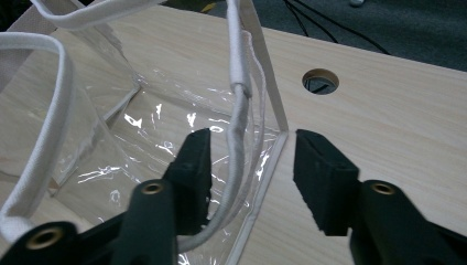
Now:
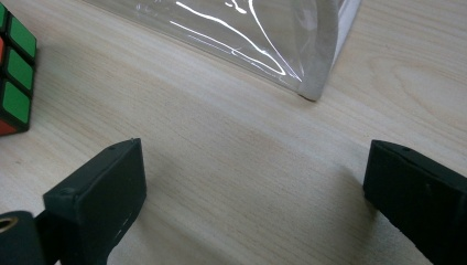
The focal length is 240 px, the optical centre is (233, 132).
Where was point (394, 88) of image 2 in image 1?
out of view
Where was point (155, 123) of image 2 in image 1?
out of view
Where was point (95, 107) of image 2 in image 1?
out of view
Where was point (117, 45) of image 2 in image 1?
out of view
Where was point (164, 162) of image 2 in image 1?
out of view
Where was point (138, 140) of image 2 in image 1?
on the gripper
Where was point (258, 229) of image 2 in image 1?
out of view
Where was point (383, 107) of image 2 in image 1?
out of view
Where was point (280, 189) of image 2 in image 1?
out of view
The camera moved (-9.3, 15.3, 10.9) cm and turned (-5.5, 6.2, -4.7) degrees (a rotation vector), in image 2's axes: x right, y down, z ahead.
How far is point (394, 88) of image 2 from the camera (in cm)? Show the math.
Same point in image 1: out of view, so can't triangulate
Estimated depth ≈ 12.1 cm
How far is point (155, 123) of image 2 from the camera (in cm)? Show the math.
Same point in image 1: out of view, so can't triangulate
Estimated depth ≈ 11.2 cm
